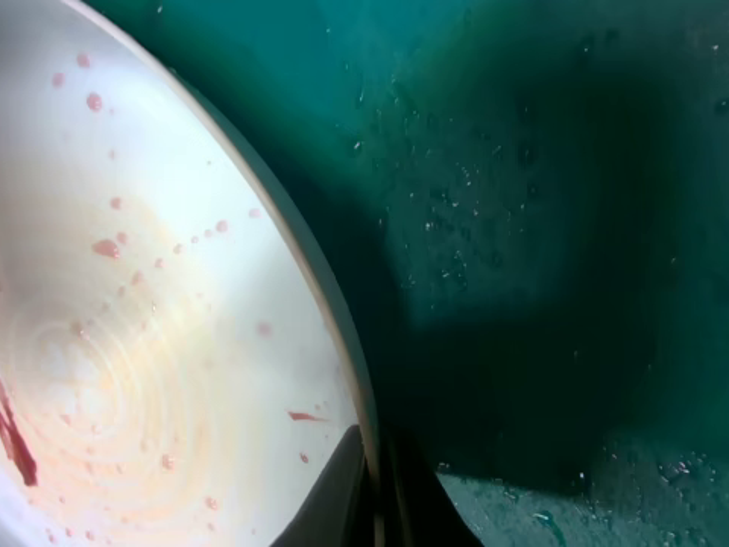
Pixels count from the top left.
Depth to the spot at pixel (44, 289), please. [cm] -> 12.4
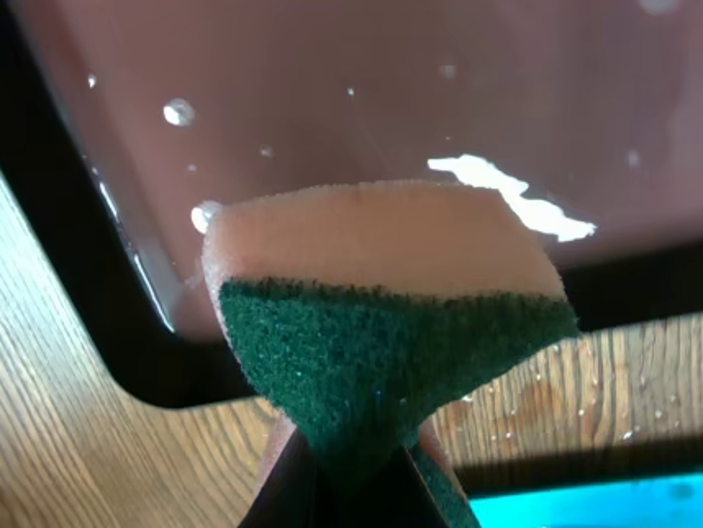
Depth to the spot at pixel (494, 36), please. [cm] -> 18.0
